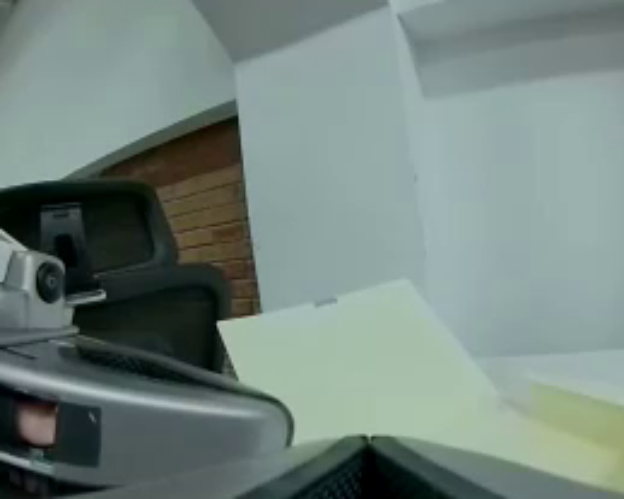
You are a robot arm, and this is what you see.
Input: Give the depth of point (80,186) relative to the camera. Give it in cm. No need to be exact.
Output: 49 cm
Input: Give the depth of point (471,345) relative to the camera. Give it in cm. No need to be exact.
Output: 79 cm
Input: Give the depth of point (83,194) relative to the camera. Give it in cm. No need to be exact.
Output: 49 cm
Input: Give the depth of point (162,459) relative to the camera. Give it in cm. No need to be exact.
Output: 10 cm
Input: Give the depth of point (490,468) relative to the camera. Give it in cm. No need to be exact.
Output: 7 cm
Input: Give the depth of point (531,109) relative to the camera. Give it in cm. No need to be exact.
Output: 68 cm
